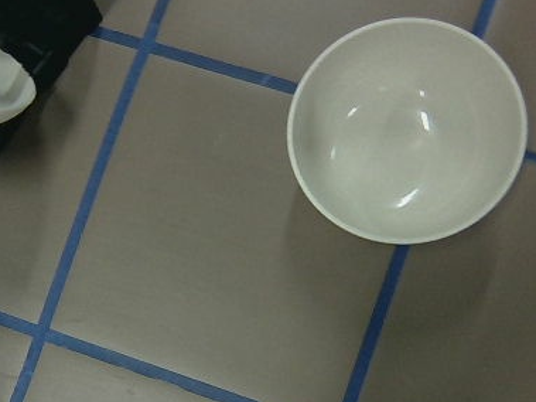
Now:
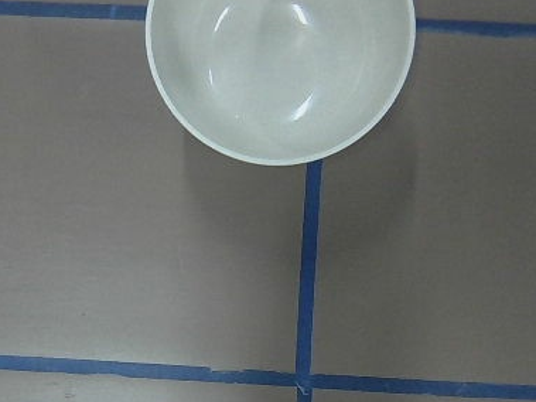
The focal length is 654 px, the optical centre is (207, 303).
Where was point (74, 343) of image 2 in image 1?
[147, 347]
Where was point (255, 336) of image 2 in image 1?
[307, 386]
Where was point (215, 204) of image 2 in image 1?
[304, 261]
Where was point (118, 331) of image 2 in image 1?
[188, 348]
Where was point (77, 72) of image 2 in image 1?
[217, 122]
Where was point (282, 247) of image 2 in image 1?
[352, 314]
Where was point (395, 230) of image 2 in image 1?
[458, 327]
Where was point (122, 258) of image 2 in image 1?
[210, 285]
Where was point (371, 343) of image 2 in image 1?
out of view
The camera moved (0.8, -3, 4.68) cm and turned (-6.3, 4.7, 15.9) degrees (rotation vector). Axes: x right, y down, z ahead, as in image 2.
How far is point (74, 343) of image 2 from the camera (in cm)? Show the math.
Match in image 1: (147, 347)
Lens distortion: small
Without the rotation = (147, 347) rotated by (6.3, -4.7, -15.9) degrees = (98, 298)
Disparity in y = 298 - 343 = -45 px
Pixels from centre = 298 - 303 = -5 px
Depth = (focal length × move down - pixels from centre × move ahead) / disparity = (654 × (-3) - (-5) × 4.68) / (-45) = (-1962 - (-23.4)) / (-45) = -1938.6 / (-45) = 43.1 cm
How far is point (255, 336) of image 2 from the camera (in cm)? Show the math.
Match in image 1: (307, 386)
Lens distortion: small
Without the rotation = (307, 386) rotated by (6.3, -4.7, -15.9) degrees = (262, 291)
Disparity in y = 291 - 336 = -45 px
Pixels from centre = 291 - 303 = -12 px
Depth = (focal length × move down - pixels from centre × move ahead) / disparity = (654 × (-3) - (-12) × 4.68) / (-45) = (-1962 - (-56.16)) / (-45) = -1905.84 / (-45) = 42.4 cm
